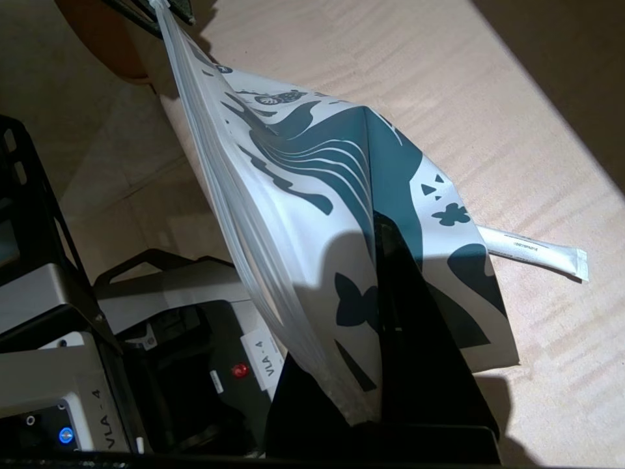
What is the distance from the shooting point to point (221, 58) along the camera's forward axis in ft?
0.962

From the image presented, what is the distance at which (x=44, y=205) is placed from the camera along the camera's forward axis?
520 millimetres

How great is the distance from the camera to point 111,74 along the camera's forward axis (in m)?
1.298

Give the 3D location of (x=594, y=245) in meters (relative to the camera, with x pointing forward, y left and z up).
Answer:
(0.223, -0.155, -0.006)

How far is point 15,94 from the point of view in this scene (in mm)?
1365

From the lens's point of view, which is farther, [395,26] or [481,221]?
[395,26]

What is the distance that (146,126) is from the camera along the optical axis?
1.231m

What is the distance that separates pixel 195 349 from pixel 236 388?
0.378ft

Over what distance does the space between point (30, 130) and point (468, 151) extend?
1.472 metres

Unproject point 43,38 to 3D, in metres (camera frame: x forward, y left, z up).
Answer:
(1.384, 0.875, 0.638)

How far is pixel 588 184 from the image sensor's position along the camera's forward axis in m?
0.230

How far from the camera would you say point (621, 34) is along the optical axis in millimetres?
244

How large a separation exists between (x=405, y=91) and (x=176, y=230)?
97.8 cm

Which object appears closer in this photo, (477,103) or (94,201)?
(477,103)

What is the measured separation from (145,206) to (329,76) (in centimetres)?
102.0

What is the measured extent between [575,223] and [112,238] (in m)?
1.183

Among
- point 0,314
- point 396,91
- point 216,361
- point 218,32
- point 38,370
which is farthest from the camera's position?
point 216,361

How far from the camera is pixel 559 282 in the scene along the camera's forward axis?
0.730 feet

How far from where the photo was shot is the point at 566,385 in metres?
0.211

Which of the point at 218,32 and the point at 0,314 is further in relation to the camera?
the point at 0,314

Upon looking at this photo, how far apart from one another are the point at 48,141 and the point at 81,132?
115 millimetres

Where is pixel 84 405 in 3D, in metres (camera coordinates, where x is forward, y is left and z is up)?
(0.424, 0.228, -0.172)

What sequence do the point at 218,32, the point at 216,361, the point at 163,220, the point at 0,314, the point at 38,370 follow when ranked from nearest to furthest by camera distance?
the point at 218,32
the point at 38,370
the point at 0,314
the point at 216,361
the point at 163,220
